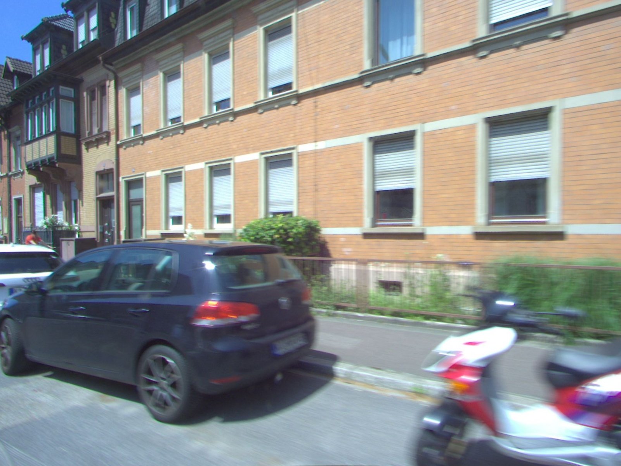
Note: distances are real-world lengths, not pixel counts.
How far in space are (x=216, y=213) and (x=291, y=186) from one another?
3.06 metres

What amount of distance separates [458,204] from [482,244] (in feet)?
2.76

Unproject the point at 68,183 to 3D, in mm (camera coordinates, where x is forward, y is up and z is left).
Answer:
(18133, 2173, 10957)

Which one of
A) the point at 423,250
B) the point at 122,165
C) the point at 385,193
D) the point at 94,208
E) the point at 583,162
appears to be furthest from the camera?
the point at 94,208

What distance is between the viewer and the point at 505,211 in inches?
283

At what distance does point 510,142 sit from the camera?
6.62 meters

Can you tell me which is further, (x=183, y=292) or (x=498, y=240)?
(x=498, y=240)

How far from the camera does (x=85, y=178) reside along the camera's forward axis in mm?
17006

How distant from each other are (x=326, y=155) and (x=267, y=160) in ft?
6.71

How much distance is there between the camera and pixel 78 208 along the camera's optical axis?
18.4 m

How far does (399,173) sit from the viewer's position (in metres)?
7.97

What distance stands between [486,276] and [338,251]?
3.92 meters

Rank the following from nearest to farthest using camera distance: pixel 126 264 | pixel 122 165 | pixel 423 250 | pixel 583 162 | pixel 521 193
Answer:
pixel 126 264 < pixel 583 162 < pixel 423 250 < pixel 521 193 < pixel 122 165

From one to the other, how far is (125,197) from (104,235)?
98.9 inches

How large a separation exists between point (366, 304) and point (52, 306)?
4279 mm

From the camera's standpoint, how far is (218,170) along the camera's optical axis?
11.8 m

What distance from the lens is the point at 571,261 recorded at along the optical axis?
585 cm

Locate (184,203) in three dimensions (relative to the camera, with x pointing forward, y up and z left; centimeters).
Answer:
(1249, 89, 398)

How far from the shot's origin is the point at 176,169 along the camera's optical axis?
1280cm

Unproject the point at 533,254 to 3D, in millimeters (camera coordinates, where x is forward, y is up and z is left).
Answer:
(6190, -350, -3767)

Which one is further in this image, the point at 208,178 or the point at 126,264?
the point at 208,178

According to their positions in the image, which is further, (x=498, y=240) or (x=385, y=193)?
(x=385, y=193)

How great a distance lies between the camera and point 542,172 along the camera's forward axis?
6.29m
